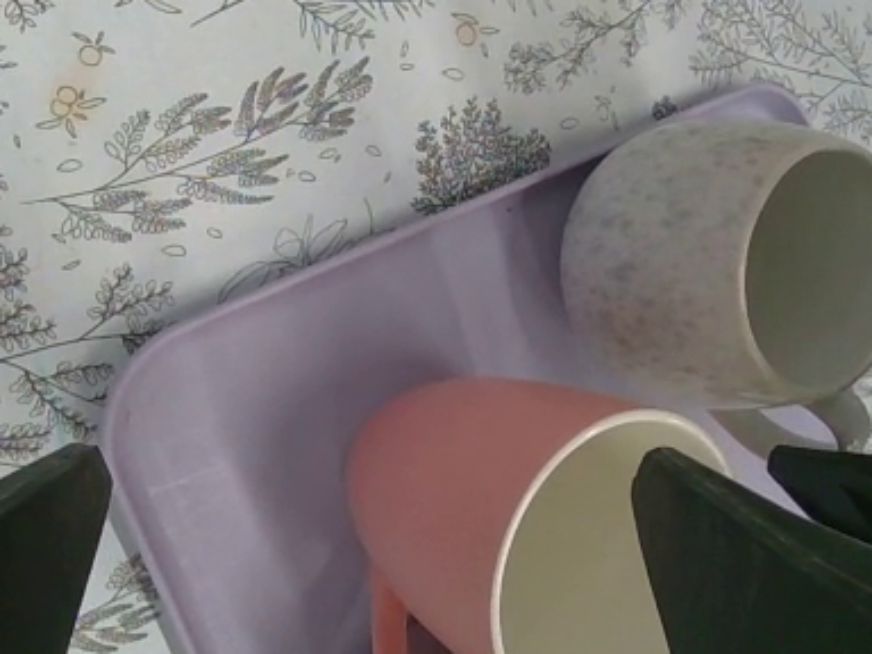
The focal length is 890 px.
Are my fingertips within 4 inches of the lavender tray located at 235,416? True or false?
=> False.
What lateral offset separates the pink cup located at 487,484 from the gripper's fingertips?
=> Right by 1.1 inches.
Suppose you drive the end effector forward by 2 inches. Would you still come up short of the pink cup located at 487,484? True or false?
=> False.
